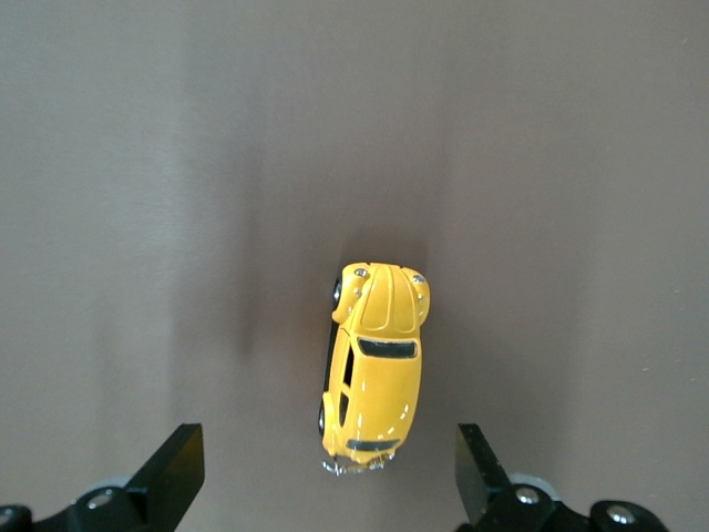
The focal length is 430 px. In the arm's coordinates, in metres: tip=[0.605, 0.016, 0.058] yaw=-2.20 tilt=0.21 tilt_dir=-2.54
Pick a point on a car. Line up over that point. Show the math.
Car: pixel (372, 366)
Spot straight below the gripper: (313, 369)
Offset right in the picture ≈ 0.024 m
Offset up in the picture ≈ 0.011 m
Picture right, in the arm's axes = (cos(yaw), sin(yaw)) = (cos(-2.20), sin(-2.20)) = (-0.589, -0.808)
Picture up, in the arm's axes = (-sin(yaw), cos(yaw)) = (0.808, -0.589)
Move = offset right * picture right + offset up * picture up = 0.024 * (-0.589, -0.808) + 0.011 * (0.808, -0.589) = (-0.005, -0.026) m
Target = tip + move = (0.605, 0.016) + (-0.005, -0.026) = (0.600, -0.010) m
Length of the move = sqrt((-0.005)^2 + (-0.026)^2) = 0.026 m
Lined up before moving (within 0.02 m)? 0.026 >= 0.02, so no
